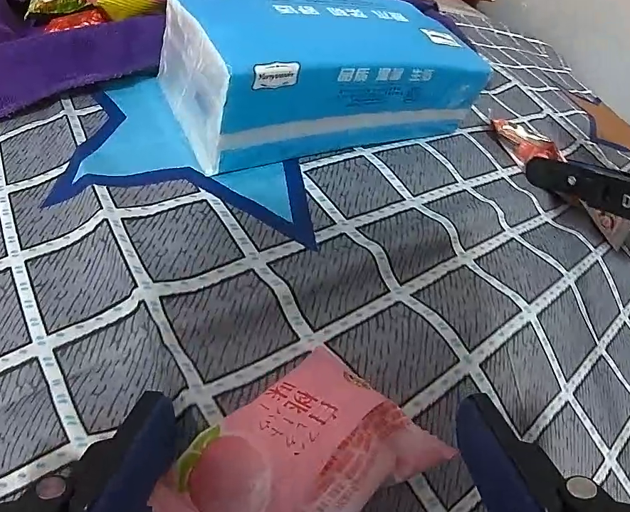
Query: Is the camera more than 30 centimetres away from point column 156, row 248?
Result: No.
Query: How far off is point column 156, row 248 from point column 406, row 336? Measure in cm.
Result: Estimated: 9.5 centimetres.
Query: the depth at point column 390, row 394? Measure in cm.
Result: Looks like 13.5 centimetres.
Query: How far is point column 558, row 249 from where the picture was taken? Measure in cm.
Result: 20.7 centimetres.
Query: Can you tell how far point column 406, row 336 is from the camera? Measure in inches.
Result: I'd say 5.9 inches.
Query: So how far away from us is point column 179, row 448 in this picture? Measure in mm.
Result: Roughly 106 millimetres from the viewpoint.
